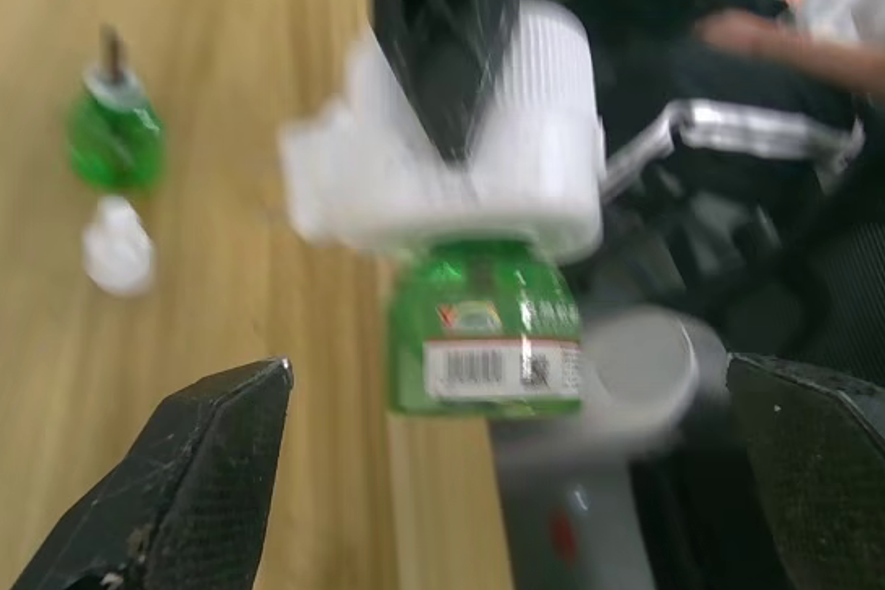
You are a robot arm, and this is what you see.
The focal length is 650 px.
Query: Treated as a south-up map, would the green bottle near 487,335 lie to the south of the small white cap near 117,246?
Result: no
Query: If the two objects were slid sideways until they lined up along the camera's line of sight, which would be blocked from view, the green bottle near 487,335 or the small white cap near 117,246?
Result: the small white cap
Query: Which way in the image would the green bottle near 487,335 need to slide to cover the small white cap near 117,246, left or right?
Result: left
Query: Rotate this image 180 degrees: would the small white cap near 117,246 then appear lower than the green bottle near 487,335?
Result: yes
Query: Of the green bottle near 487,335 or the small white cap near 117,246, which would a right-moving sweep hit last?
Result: the green bottle
